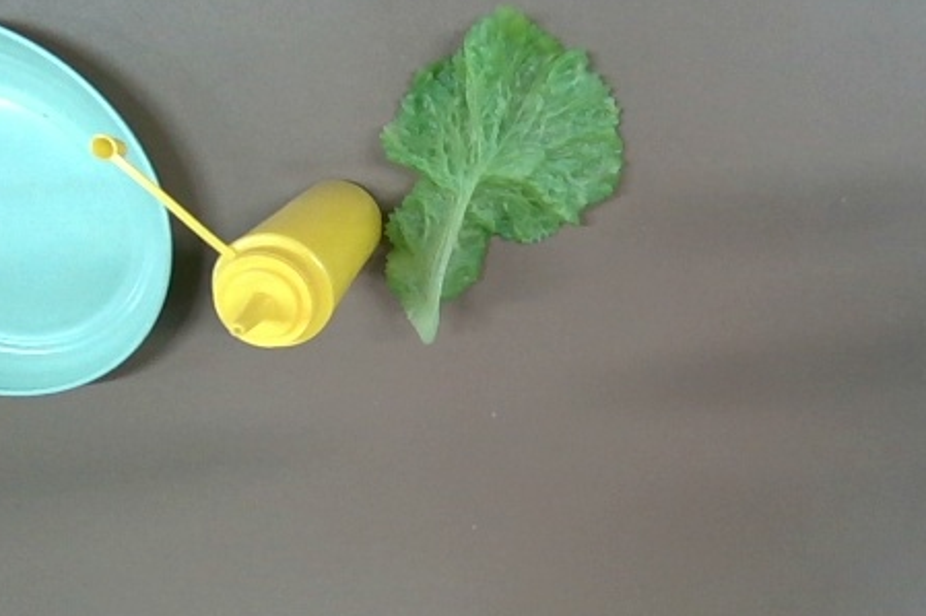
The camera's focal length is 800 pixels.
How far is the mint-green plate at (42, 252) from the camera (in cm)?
42.8
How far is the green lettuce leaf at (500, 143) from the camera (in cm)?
42.1
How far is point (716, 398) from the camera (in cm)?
50.3
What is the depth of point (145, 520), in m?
0.51
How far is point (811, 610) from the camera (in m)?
0.57
